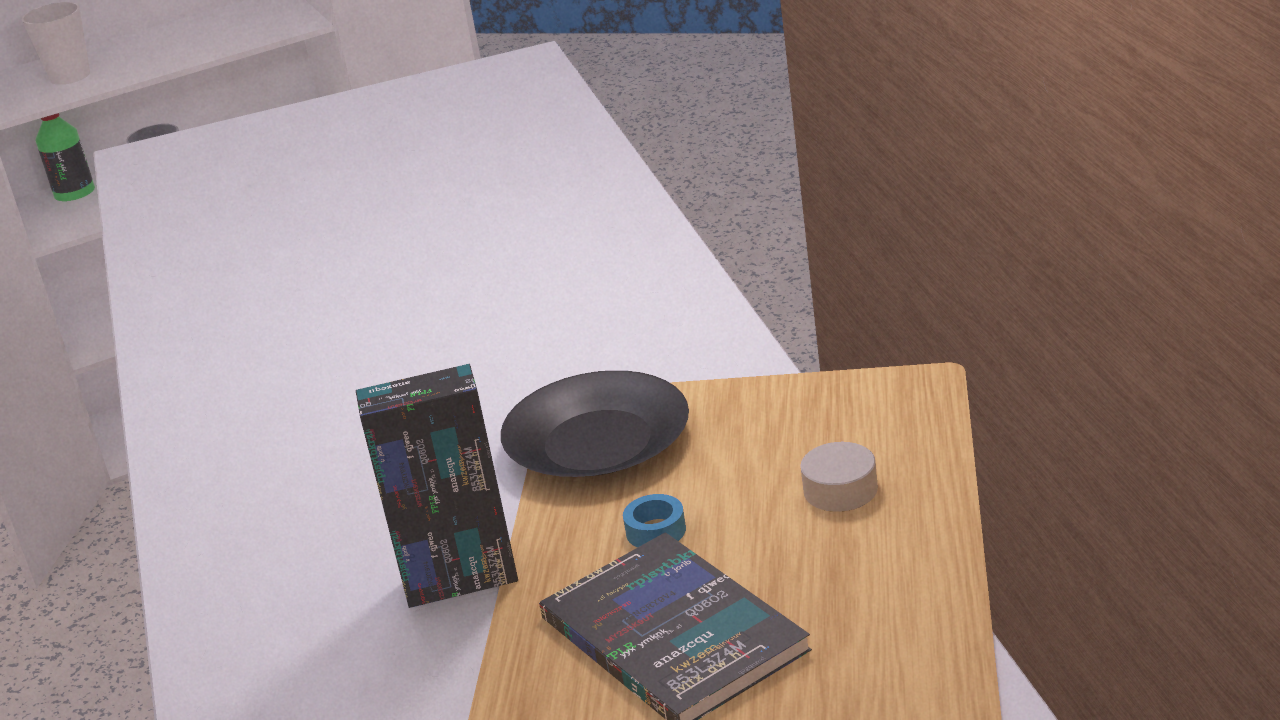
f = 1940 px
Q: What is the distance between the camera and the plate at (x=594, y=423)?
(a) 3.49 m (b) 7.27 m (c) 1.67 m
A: (c)
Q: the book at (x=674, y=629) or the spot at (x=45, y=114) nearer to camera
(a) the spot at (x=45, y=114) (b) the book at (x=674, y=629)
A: (b)
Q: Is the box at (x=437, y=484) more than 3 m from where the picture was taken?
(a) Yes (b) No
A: (b)
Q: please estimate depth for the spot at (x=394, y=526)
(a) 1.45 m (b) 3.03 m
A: (a)
